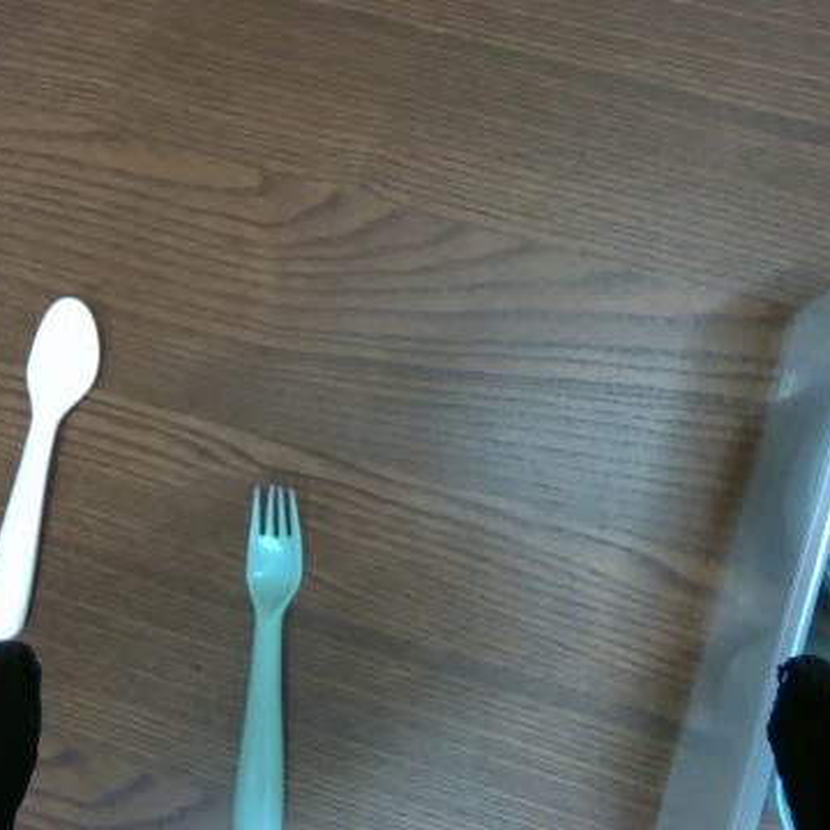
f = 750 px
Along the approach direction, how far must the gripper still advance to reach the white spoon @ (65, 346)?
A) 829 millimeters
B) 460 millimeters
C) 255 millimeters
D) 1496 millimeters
C
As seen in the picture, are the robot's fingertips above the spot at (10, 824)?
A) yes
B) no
A
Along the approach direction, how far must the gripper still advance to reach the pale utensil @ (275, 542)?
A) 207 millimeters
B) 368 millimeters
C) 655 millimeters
A
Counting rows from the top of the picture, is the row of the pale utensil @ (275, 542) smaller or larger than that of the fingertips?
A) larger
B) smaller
B
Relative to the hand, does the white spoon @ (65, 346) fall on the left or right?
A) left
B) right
A
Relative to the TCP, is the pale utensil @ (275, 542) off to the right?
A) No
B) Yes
A
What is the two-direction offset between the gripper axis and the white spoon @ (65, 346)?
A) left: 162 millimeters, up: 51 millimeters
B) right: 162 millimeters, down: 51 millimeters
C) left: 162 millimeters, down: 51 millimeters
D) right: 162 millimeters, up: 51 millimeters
C
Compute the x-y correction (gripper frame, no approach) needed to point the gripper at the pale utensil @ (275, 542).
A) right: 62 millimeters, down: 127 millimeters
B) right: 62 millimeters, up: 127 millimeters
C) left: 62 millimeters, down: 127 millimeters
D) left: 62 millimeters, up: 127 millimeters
C
